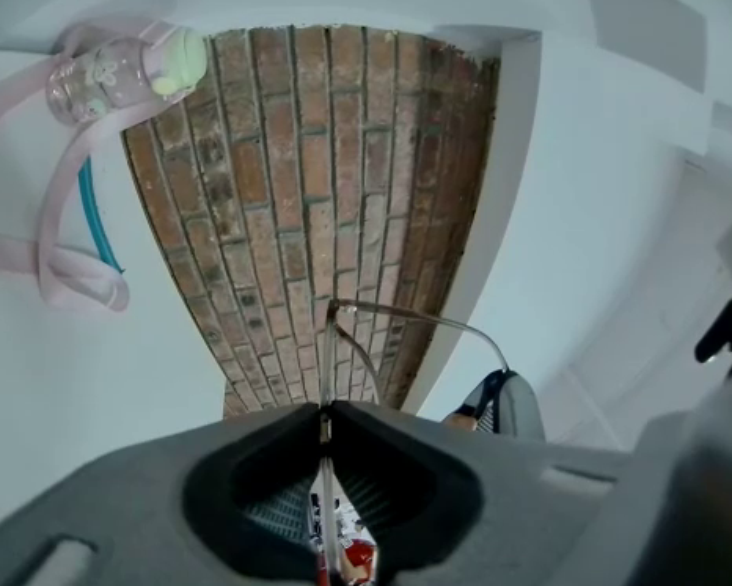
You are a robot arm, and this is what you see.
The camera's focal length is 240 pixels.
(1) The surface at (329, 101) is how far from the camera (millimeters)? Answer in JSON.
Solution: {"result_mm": 327}
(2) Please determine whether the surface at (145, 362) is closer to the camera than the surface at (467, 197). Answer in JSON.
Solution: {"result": true}
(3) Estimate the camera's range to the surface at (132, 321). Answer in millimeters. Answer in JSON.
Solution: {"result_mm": 261}
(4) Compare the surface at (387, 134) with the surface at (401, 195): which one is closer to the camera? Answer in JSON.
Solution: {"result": "surface at (387, 134)"}
